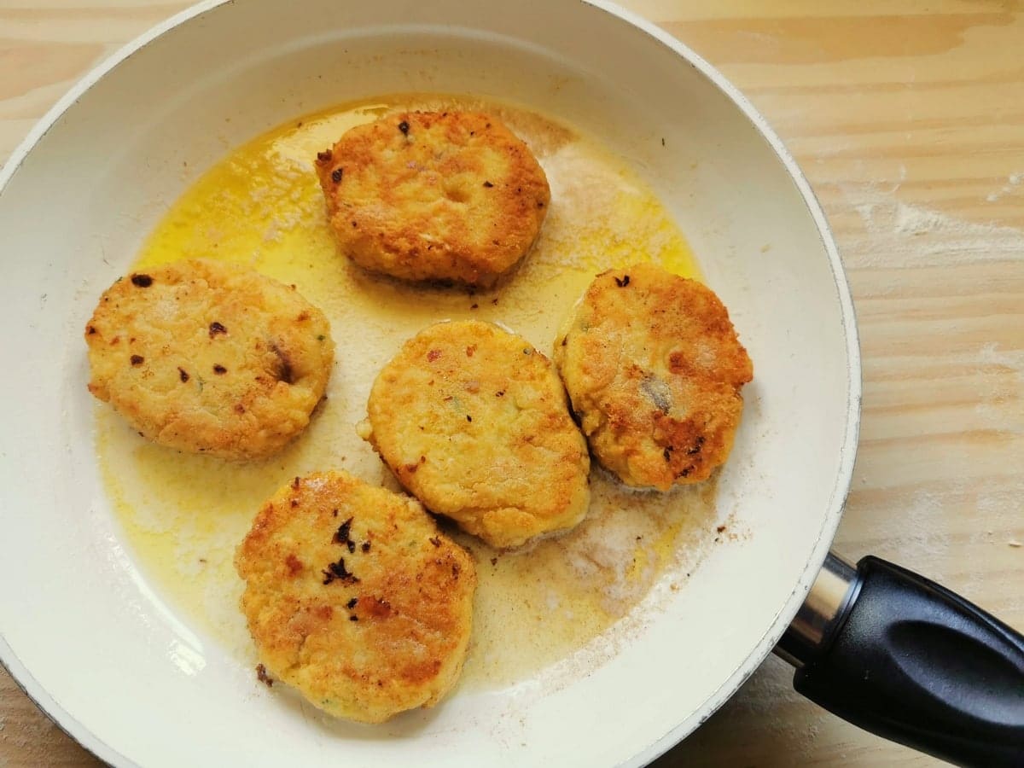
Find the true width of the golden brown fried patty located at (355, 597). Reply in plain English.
I'd put it at 7.6 centimeters.
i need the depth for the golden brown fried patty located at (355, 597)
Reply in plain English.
I'd estimate 33.5 centimeters.
